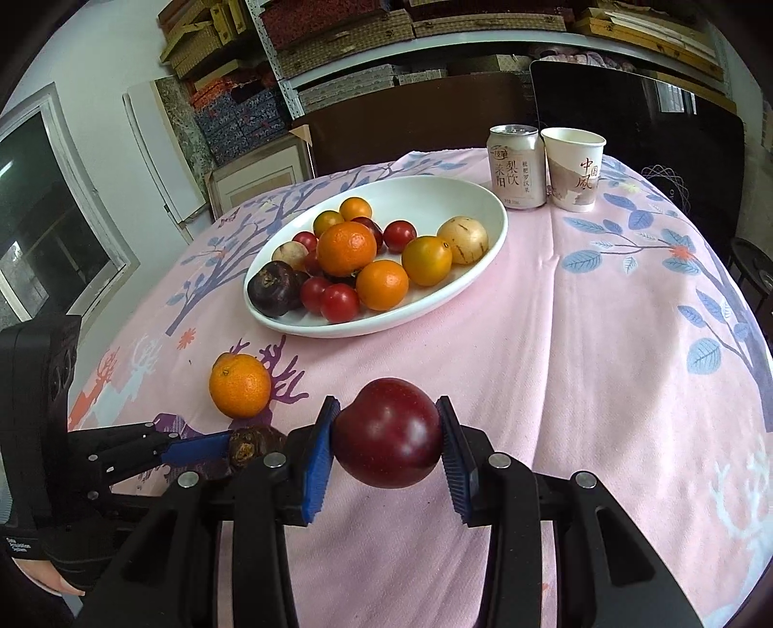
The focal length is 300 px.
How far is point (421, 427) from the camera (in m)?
0.093
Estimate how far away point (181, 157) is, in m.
1.039
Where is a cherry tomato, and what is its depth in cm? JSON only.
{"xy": [339, 306], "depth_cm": 20.4}
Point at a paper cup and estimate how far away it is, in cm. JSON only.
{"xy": [573, 151], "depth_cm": 20.6}
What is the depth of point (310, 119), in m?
0.945
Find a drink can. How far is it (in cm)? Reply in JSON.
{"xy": [516, 147], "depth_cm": 23.5}
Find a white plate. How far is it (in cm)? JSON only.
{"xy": [425, 201], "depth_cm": 32.0}
